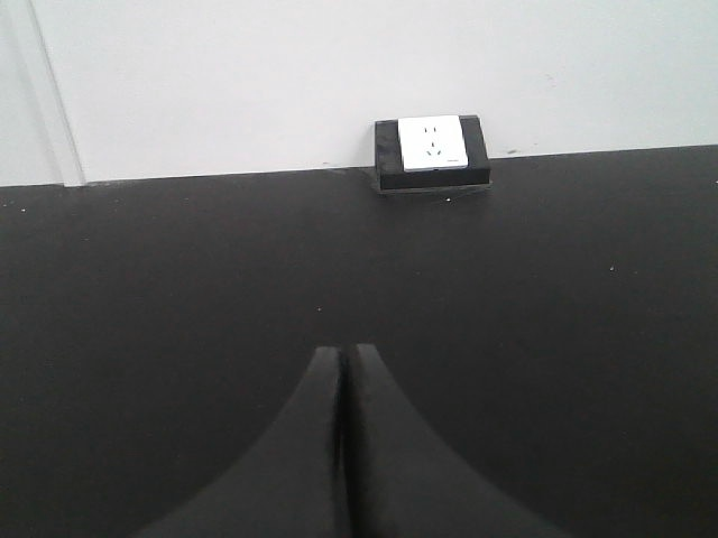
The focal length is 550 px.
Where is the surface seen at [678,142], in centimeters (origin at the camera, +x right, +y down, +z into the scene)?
(48.5, -14.9, 82.1)

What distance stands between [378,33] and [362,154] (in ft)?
0.554

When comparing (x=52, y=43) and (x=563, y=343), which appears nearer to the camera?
(x=563, y=343)

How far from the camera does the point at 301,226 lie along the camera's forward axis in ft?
2.147

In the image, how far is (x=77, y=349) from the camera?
18.56 inches

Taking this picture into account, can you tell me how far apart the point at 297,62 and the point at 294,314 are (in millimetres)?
382

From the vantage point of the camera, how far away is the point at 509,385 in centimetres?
41.6

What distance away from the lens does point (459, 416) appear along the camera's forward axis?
39.1cm

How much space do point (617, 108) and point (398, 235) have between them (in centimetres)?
40.6

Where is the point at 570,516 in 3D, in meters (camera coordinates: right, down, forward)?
(0.128, 0.158, 0.323)

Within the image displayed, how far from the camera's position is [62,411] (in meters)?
0.408

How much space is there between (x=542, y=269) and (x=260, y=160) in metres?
0.434

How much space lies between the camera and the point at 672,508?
1.062 ft

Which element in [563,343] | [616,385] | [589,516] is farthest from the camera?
[563,343]

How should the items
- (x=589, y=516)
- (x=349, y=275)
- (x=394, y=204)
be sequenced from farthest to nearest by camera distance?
1. (x=394, y=204)
2. (x=349, y=275)
3. (x=589, y=516)

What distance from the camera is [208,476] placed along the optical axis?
357 mm

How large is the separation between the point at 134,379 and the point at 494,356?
11.24 inches

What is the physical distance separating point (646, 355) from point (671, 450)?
0.093 m

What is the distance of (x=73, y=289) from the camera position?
21.75 inches

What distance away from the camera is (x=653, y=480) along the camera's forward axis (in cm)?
34.1

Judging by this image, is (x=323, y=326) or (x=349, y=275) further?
(x=349, y=275)

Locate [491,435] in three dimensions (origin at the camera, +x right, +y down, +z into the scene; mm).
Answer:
(97, 129, 375)
